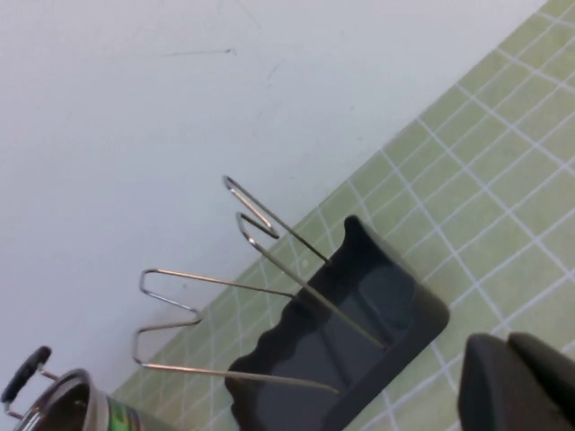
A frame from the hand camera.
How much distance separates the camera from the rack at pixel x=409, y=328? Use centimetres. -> 36.9 cm
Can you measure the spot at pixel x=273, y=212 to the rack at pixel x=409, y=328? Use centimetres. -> 26.9 cm
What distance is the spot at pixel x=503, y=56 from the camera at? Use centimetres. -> 51.9 cm
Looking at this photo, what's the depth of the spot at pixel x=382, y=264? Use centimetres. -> 46.5 cm
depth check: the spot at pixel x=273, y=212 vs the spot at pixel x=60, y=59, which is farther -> the spot at pixel x=273, y=212
